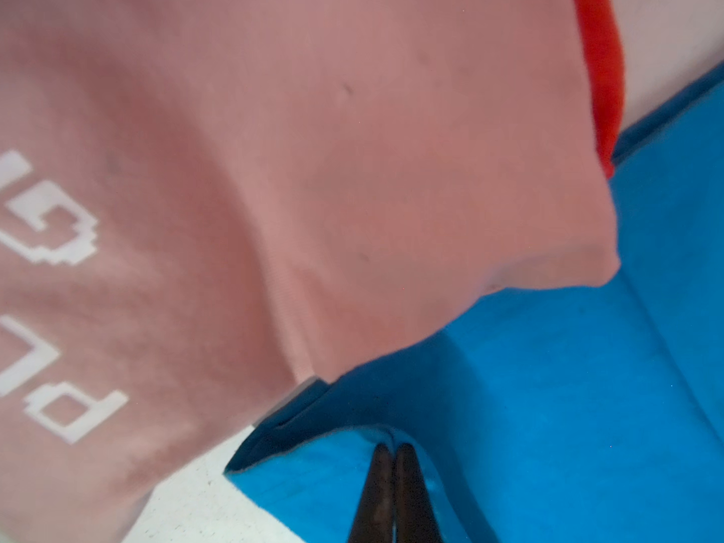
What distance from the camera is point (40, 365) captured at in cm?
6.7

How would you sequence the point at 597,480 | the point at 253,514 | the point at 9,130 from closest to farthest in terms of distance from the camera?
the point at 9,130, the point at 597,480, the point at 253,514

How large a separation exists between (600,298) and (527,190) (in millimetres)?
77

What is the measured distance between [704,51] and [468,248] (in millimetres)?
106

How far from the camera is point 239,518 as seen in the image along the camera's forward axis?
0.537 feet

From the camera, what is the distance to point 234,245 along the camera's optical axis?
0.262 feet

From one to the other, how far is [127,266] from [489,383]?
0.12 m

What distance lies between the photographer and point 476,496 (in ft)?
0.48

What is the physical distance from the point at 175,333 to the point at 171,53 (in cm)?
5.0

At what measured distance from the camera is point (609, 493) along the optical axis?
14.0 centimetres

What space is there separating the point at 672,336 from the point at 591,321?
0.03 meters

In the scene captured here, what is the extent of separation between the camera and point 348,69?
2.54 inches

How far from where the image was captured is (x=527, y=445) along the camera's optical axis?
0.450 feet

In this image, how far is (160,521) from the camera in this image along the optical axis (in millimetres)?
168

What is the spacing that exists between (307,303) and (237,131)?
3.9 cm

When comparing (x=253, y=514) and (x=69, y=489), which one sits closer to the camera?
(x=69, y=489)

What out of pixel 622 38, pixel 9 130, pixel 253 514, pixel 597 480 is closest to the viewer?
pixel 9 130

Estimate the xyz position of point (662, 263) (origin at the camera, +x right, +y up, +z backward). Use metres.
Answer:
(0.109, 0.003, -0.113)

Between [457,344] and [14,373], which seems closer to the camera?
[14,373]

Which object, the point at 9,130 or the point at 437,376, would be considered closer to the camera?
the point at 9,130

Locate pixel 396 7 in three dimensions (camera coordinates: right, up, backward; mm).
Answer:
(6, 44, -60)

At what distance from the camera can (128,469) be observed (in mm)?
77

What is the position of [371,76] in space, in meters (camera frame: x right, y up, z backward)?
(0.002, 0.035, -0.065)
